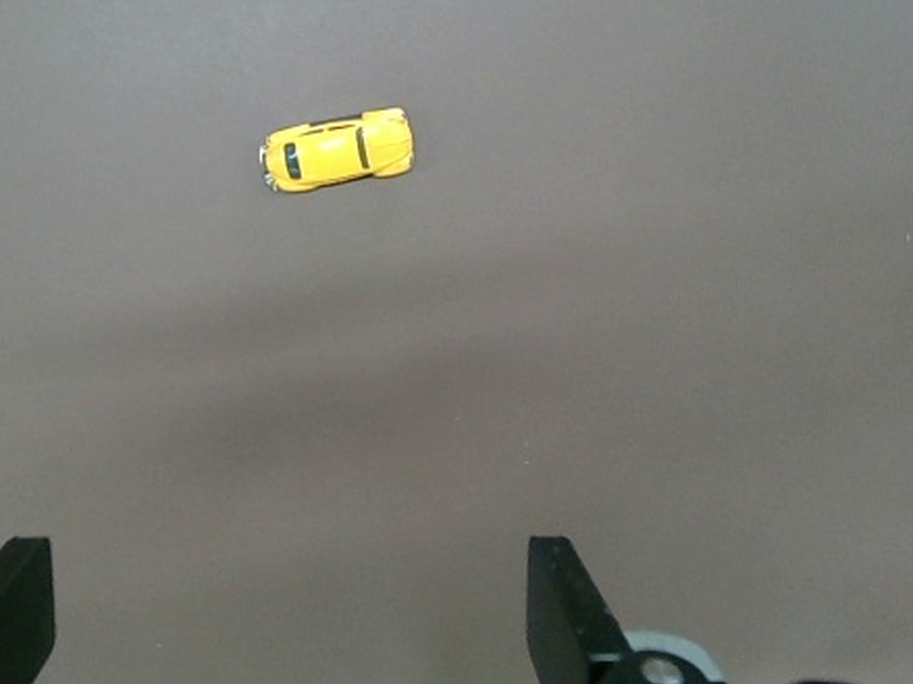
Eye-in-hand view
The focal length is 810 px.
remaining gripper advance to the yellow beetle car at <329, 152>:
40.9 centimetres.
planar fingertip move to the yellow beetle car at <329, 152>:
0.0 centimetres to the right and 9.2 centimetres up.
